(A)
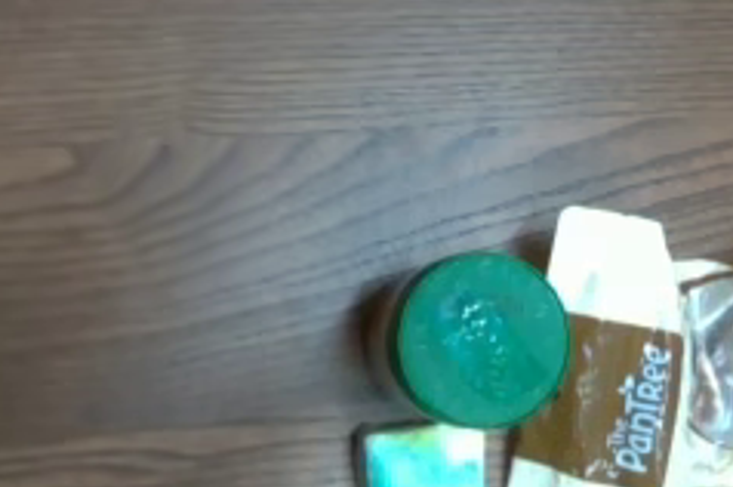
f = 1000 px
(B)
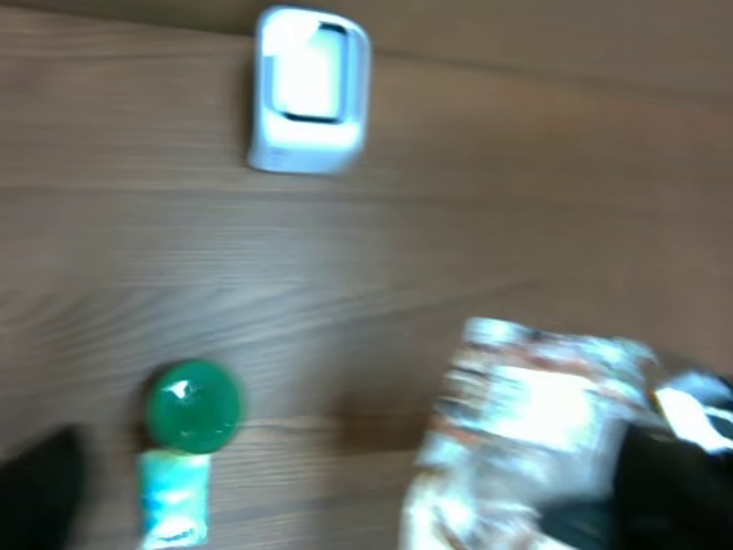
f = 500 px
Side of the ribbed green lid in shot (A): right.
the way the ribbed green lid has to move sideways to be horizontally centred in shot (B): right.
